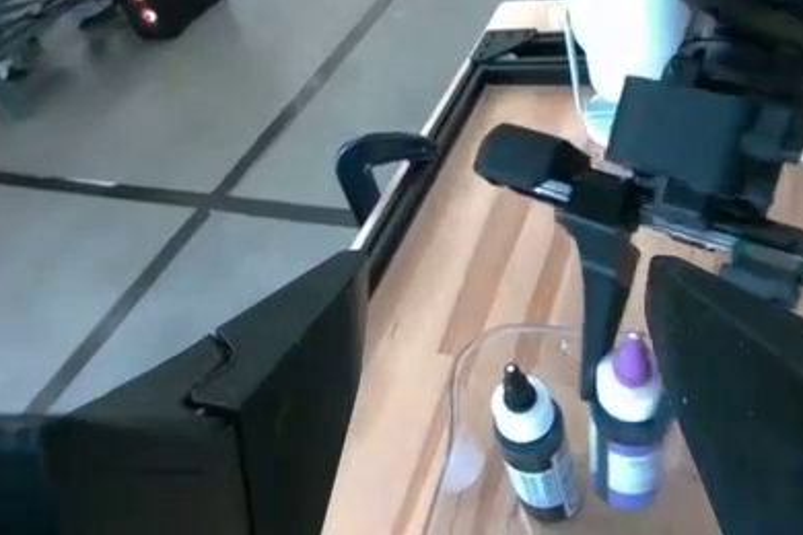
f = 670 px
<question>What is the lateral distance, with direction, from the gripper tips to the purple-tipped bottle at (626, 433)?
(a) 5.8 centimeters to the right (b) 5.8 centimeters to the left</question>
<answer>(a) 5.8 centimeters to the right</answer>
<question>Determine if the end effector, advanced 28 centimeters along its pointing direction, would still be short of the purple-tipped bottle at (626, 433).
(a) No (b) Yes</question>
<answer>(a) No</answer>
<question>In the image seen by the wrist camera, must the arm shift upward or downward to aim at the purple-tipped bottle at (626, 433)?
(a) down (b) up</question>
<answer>(a) down</answer>
